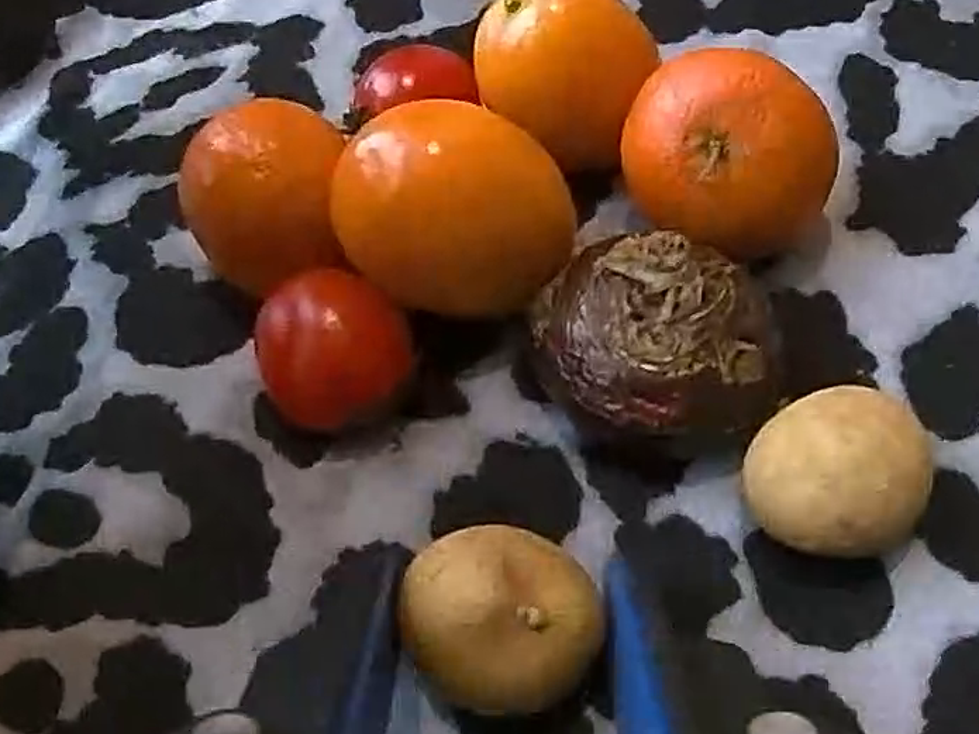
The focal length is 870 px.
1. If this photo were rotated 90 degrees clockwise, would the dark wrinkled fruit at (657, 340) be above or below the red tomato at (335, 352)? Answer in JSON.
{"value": "below"}
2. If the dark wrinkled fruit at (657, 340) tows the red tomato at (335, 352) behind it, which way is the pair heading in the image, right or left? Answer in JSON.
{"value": "right"}
